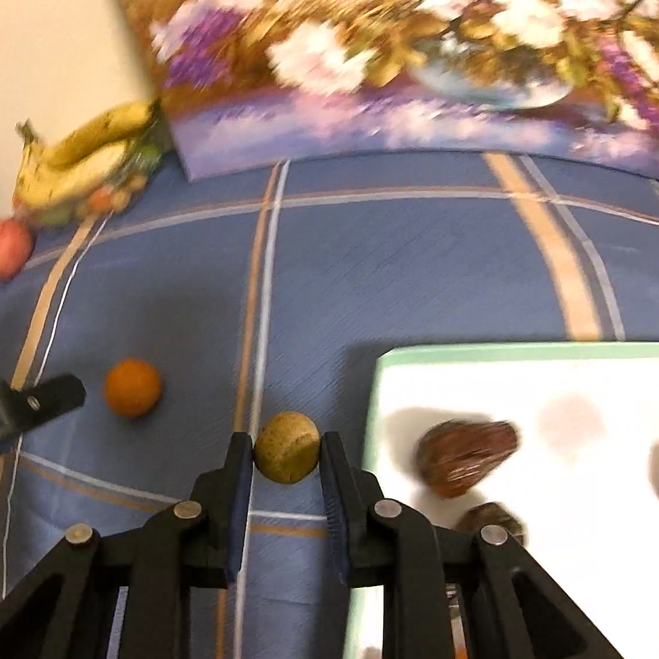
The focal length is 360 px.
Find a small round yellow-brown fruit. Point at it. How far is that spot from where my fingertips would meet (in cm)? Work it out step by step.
Where the fingertips would meet: pixel (284, 449), depth ≈ 12.9 cm
Small round yellow-brown fruit: pixel (286, 447), depth ≈ 11.3 cm
Ahead = object depth − fingertip depth = 11.3 − 12.9 = -1.6 cm
Right of the fingertips ≈ 0.1 cm
Down from the fingertips ≈ -0.5 cm
Straight-line distance = √(ahead² + right² + down²) = √((-1.6)² + 0.1² + (-0.5)²) = 1.7 cm
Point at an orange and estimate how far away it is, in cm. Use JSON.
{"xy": [132, 387], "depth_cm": 19.4}
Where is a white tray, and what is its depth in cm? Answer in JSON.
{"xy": [549, 353], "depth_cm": 14.2}
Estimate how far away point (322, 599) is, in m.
0.138
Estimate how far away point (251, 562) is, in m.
0.154
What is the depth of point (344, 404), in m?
0.182
